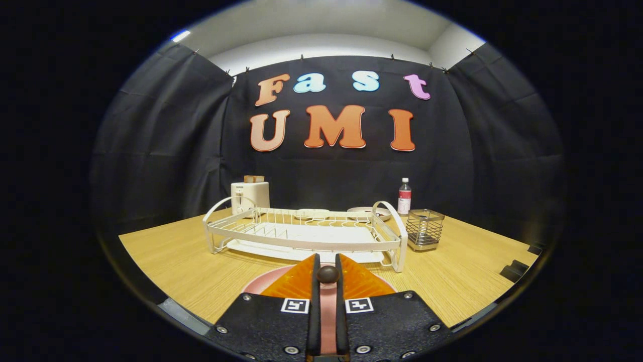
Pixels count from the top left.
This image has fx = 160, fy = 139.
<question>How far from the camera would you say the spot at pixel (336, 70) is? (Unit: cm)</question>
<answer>84.9 centimetres</answer>
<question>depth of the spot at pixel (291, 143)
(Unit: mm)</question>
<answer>898 millimetres</answer>
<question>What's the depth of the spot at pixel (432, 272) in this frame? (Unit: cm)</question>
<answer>20.5 centimetres</answer>
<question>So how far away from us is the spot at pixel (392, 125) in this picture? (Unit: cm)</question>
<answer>82.1 centimetres</answer>
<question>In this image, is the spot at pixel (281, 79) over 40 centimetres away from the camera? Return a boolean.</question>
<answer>true</answer>
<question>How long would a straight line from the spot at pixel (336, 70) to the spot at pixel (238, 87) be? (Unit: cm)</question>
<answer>78.1 centimetres</answer>
